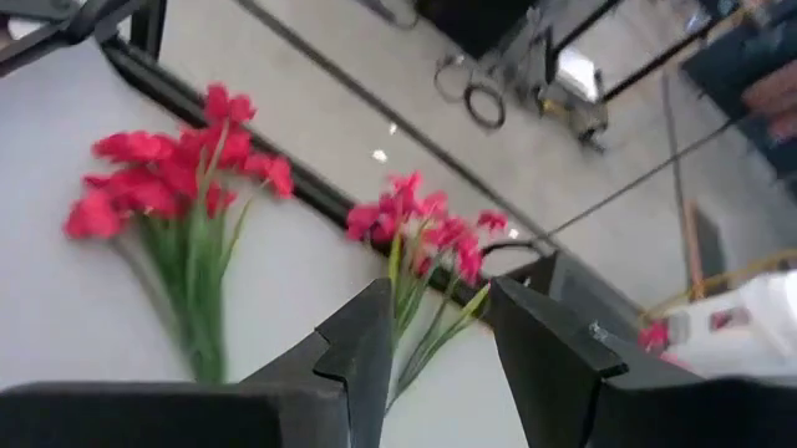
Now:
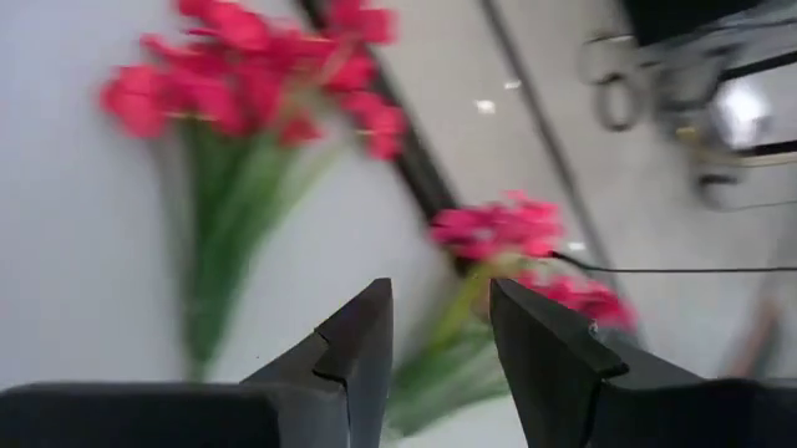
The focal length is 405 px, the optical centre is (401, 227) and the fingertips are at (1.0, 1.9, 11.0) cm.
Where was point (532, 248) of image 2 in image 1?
[419, 209]
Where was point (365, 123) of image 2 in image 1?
[263, 176]
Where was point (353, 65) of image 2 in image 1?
[234, 140]
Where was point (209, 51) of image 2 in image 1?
[134, 168]
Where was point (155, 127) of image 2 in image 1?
[115, 228]
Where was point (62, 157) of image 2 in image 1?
[51, 274]
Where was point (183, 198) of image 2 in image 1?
[152, 273]
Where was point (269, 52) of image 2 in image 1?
[176, 154]
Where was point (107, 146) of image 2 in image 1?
[83, 256]
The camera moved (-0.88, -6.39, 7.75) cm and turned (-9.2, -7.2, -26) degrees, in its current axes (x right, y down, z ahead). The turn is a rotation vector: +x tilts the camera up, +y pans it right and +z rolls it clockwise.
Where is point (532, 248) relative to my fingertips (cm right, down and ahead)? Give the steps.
Same point in image 1: (419, 209)
Lens distortion: small
Without the rotation = (419, 209) rotated by (9.2, 7.2, 26) degrees = (491, 166)
Shift in y = 166 - 248 = -82 px
Pixels from centre = 166 - 227 = -61 px
Depth = (focal length * move down - pixels from centre * move ahead) / shift = (405 * (-6.39) - (-61) * 7.75) / (-82) = (-2587.95 - (-472.75)) / (-82) = -2115.2 / (-82) = 25.8 cm
Right of the camera = (x - centre x) * depth / focal length = (532 - 401) * 25.8 / 405 = 8.3 cm
Down from the camera = (y - centre y) * depth / focal length = (248 - 227) * 25.8 / 405 = 1.3 cm
From the fingertips = (right, down, depth) - fingertips = (8.3, 1.3, 25.8) - (1.0, 1.9, 11.0) = (7.3, -0.6, 14.8) cm
Would the fingertips close on that exact spot? no
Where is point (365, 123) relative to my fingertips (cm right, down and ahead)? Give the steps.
Same point in image 1: (263, 176)
Lens distortion: small
Without the rotation = (263, 176) rotated by (9.2, 7.2, 26) degrees = (362, 67)
Shift in y = 67 - 123 = -56 px
Pixels from centre = 67 - 227 = -160 px
Depth = (focal length * move down - pixels from centre * move ahead) / shift = (405 * (-6.39) - (-160) * 7.75) / (-56) = (-2587.95 - (-1240)) / (-56) = -1347.95 / (-56) = 24.1 cm
Right of the camera = (x - centre x) * depth / focal length = (365 - 401) * 24.1 / 405 = -2.1 cm
Down from the camera = (y - centre y) * depth / focal length = (123 - 227) * 24.1 / 405 = -6.2 cm
From the fingertips = (right, down, depth) - fingertips = (-2.1, -6.2, 24.1) - (1.0, 1.9, 11.0) = (-3.1, -8.1, 13.1) cm
Would the fingertips close on that exact spot? no
